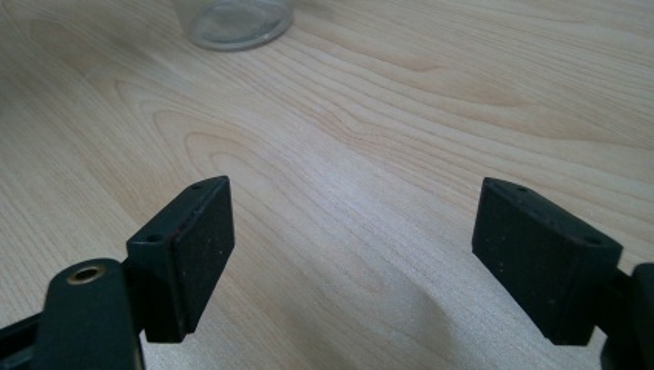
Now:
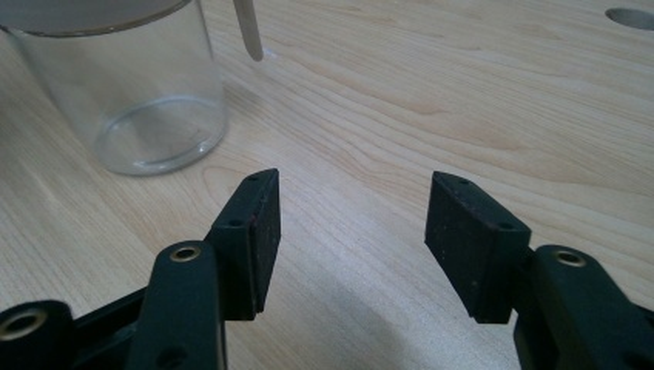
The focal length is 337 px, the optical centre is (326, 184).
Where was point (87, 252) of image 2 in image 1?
[72, 220]
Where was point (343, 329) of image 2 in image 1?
[316, 292]
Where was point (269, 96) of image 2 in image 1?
[255, 58]
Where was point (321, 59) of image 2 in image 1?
[312, 16]
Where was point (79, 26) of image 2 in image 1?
out of view
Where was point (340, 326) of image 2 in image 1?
[313, 289]
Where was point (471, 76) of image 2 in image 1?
[473, 27]
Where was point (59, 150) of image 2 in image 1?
[47, 121]
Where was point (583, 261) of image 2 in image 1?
on the gripper
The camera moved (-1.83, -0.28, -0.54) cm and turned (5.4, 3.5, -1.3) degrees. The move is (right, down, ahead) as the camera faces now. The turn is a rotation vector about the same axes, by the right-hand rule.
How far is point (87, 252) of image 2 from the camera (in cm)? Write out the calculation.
In image 1: (72, 220)
Lens distortion: small
With the camera's turn undone = (72, 220) rotated by (-5.4, -3.5, 1.3) degrees = (33, 249)
Disparity in x = 33 − 87 = -54 px
Pixels from centre = 33 − 326 = -293 px
Depth = (focal length × move right − pixels from centre × move ahead) / disparity = (337 × (-1.83) − (-293) × (-0.54)) / (-54) = (-616.71 − 158.22) / (-54) = -774.93 / (-54) = 14.4 cm
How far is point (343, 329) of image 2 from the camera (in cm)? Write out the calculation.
In image 1: (316, 292)
Lens distortion: small
With the camera's turn undone = (316, 292) rotated by (-5.4, -3.5, 1.3) degrees = (292, 328)
Disparity in x = 292 − 343 = -51 px
Pixels from centre = 292 − 326 = -34 px
Depth = (focal length × move right − pixels from centre × move ahead) / disparity = (337 × (-1.83) − (-34) × (-0.54)) / (-51) = (-616.71 − 18.36) / (-51) = -635.07 / (-51) = 12.5 cm
